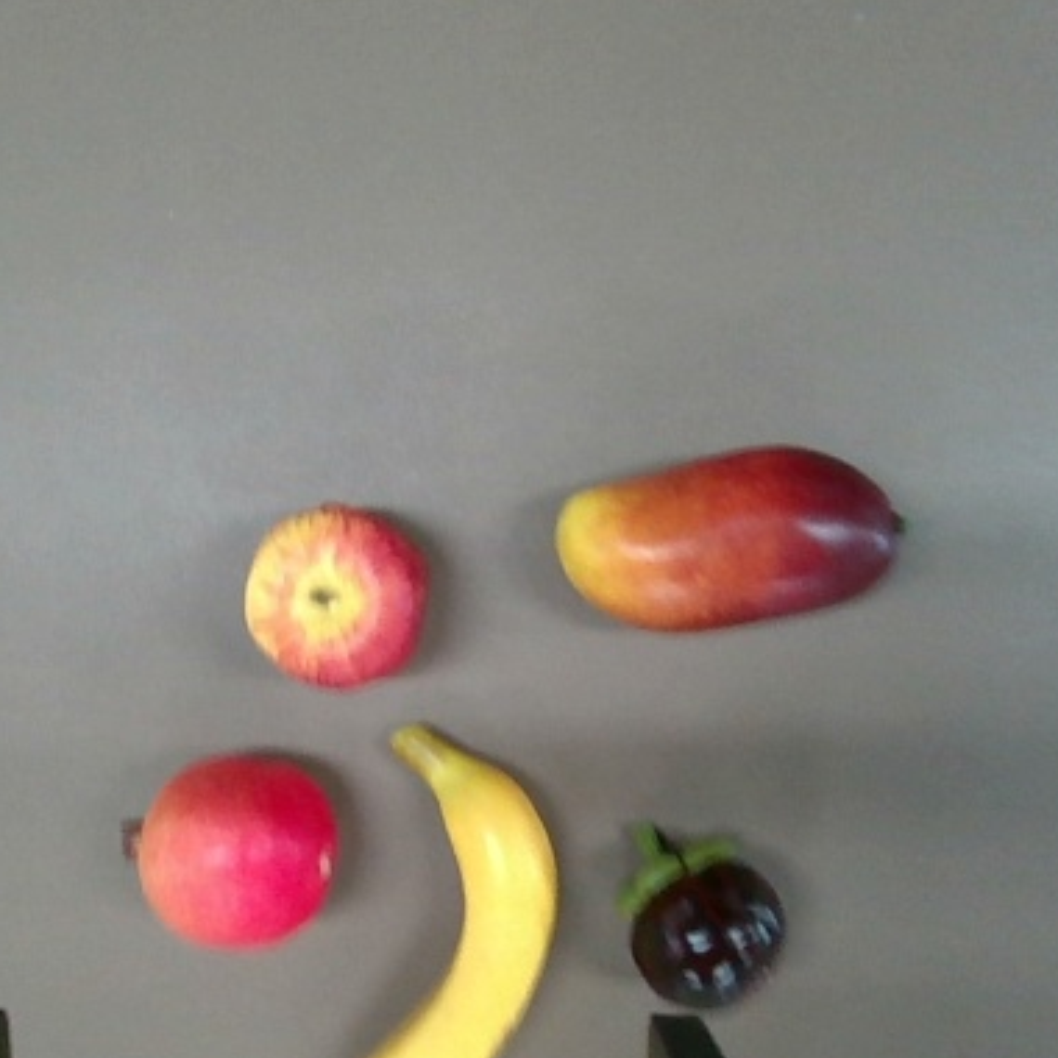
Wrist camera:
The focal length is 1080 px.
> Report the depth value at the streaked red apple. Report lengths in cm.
Roughly 39.4 cm
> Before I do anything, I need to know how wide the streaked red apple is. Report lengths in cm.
Roughly 6.7 cm
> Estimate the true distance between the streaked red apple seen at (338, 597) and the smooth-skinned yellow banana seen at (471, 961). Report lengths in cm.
Roughly 15.9 cm
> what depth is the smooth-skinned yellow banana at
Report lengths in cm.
Roughly 43.6 cm
